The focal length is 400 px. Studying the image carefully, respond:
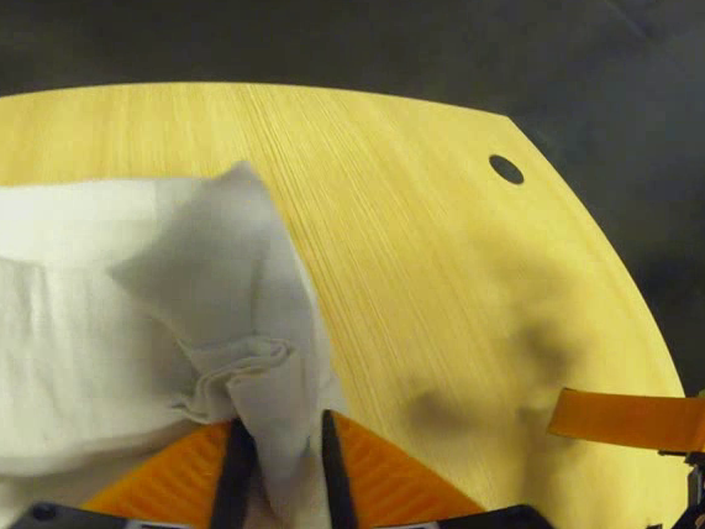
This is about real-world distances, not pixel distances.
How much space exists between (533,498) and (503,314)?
6.46 inches

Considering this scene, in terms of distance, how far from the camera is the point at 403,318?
0.898 ft

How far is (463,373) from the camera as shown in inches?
10.09

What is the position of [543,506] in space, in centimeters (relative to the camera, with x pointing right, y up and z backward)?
(15.0, -19.7, -21.3)

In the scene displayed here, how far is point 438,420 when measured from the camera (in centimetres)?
23.4

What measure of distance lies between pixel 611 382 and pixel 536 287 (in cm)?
12.6

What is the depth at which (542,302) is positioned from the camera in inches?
12.20

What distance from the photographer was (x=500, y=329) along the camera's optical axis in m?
0.285

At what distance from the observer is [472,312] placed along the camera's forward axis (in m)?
0.289

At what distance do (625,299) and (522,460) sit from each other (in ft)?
0.744

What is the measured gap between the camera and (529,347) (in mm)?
283

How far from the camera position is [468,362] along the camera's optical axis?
26.3 cm

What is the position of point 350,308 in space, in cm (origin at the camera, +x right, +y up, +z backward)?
(-0.1, -3.4, -26.8)

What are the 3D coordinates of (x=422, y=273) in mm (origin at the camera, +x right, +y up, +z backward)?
(54, -8, -300)

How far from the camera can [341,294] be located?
0.271 m
